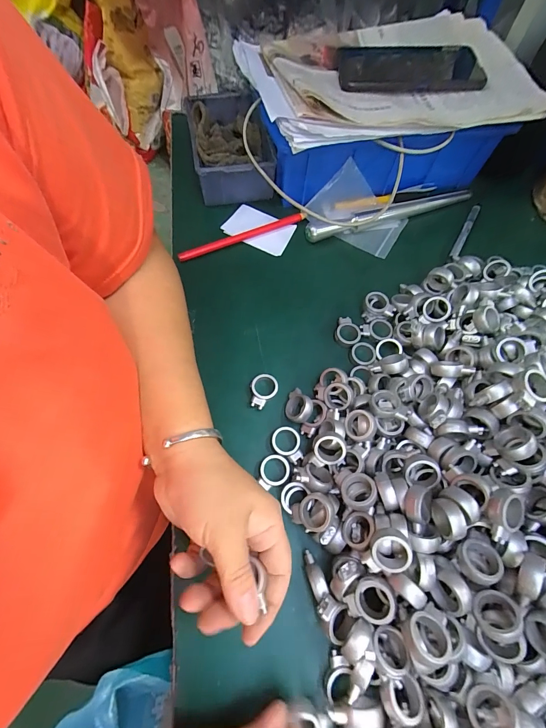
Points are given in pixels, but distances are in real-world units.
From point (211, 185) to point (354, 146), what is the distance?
0.17 meters

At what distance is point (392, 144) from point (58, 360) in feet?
1.23

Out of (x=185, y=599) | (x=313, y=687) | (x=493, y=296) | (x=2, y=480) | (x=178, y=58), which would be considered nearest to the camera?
(x=2, y=480)

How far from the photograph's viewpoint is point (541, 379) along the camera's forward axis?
244 millimetres

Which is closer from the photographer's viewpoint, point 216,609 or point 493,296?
point 216,609

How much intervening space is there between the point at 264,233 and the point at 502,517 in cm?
36.2

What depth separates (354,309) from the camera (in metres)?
0.36

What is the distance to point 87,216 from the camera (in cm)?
18.5

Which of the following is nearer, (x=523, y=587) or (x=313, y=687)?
(x=523, y=587)

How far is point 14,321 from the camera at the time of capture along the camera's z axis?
5.30 inches

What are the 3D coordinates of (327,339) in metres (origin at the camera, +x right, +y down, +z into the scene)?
(0.058, -0.026, 0.346)

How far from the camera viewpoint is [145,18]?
1524 mm

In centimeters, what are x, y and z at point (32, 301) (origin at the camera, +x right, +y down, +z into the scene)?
(-10.4, -2.7, 14.0)

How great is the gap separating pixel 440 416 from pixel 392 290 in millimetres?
169

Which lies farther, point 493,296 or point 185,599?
point 493,296

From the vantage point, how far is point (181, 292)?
28.0 cm

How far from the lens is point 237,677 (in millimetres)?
233

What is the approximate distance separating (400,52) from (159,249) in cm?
38.8

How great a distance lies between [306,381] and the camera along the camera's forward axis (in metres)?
0.33

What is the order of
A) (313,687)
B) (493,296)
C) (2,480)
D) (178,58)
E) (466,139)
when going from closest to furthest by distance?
(2,480)
(313,687)
(493,296)
(466,139)
(178,58)

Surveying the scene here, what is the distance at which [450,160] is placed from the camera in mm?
382

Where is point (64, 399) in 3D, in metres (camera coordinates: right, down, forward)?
(-0.103, 0.017, 0.159)

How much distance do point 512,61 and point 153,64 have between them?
1.98 meters
